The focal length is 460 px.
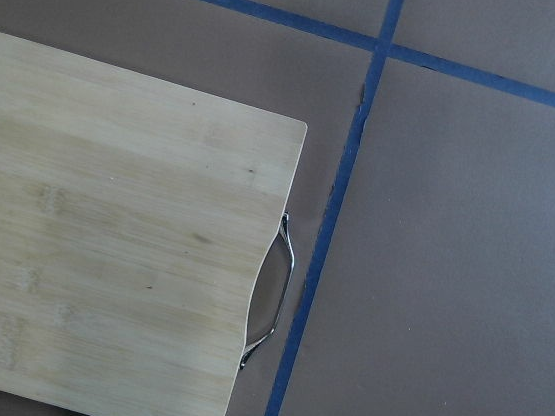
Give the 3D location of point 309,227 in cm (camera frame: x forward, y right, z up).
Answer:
(34.0, 2.3, -1.4)

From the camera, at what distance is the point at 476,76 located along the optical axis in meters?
0.346

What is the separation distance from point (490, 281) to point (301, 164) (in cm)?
16.5

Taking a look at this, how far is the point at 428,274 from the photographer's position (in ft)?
1.131

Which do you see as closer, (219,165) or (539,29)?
(219,165)

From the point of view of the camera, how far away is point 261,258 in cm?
32.6

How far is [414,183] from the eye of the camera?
1.129 feet

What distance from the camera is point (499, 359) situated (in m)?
0.347

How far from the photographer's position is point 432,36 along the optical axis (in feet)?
1.131

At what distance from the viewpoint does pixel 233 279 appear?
324 millimetres

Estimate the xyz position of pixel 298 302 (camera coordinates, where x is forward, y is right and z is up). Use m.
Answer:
(0.339, 0.015, -0.069)

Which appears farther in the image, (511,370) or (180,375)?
(511,370)

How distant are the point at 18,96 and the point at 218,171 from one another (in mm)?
149

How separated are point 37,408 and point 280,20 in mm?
333

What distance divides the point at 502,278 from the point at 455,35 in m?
0.183

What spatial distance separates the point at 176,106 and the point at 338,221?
14.3 centimetres

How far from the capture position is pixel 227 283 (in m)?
0.324

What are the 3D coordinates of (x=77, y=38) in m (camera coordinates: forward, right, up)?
(0.332, -0.144, 0.122)

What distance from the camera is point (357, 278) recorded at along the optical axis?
13.46 inches

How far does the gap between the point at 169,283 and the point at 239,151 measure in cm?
10.5
